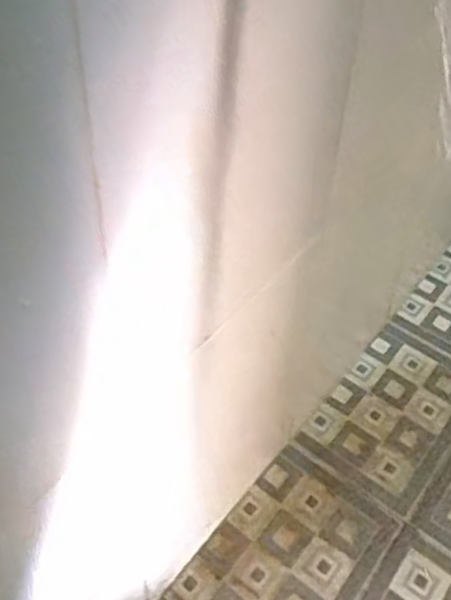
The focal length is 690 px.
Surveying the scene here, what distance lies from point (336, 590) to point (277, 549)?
75 mm

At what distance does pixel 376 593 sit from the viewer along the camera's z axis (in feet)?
2.550

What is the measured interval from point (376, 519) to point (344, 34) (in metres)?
0.572

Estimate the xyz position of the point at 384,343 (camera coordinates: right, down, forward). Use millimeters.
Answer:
(227, 59, 980)

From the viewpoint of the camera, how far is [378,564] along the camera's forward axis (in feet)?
2.609

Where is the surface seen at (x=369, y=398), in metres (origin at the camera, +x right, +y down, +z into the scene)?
(0.194, 0.127, 0.929)

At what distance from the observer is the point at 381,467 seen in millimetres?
868

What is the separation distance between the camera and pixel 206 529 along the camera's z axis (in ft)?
2.608

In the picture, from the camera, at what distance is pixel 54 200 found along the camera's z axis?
1.332 ft

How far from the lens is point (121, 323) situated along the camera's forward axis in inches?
18.82

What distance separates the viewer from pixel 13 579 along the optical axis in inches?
19.51

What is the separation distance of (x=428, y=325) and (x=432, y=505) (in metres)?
0.270

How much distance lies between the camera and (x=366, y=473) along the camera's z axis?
2.838 ft

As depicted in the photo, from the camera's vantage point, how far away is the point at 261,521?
0.826 m

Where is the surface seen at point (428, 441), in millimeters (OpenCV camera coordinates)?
(260, 175, 889)

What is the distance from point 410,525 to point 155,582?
0.965 ft
